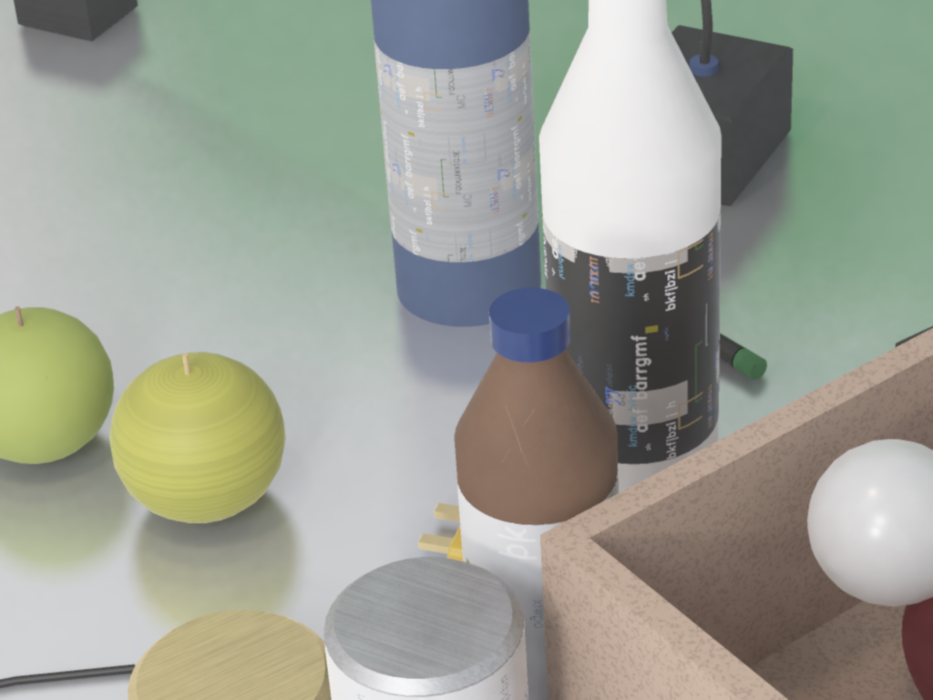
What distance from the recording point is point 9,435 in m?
1.093

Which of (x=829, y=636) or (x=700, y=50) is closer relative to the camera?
(x=829, y=636)

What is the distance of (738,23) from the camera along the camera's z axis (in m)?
1.443

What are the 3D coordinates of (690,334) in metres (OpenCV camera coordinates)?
(0.096, -0.006, 1.009)

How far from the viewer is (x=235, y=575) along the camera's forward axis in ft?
3.467

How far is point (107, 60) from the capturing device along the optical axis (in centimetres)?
145.0

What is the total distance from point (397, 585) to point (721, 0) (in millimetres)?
688

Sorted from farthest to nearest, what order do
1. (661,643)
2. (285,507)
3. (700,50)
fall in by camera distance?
(700,50) → (285,507) → (661,643)

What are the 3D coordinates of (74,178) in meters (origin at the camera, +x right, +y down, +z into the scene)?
(-0.223, -0.098, 1.340)

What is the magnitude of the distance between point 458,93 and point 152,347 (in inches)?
8.43

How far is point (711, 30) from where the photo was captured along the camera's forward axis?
126.7cm

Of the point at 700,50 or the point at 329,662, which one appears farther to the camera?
the point at 700,50

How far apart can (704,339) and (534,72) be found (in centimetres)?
42.7

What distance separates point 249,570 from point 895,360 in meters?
0.305

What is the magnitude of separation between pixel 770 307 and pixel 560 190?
0.845ft

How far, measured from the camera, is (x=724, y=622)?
0.960 m

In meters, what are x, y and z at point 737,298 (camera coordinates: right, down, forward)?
(0.139, -0.026, 1.208)

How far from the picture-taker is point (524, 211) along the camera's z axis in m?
1.179

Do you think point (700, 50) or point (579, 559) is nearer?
point (579, 559)

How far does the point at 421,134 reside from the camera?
1.138m

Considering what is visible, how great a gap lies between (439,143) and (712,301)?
0.190 meters

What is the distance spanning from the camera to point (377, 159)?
1.338 meters

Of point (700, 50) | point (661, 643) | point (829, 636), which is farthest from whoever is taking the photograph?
point (700, 50)
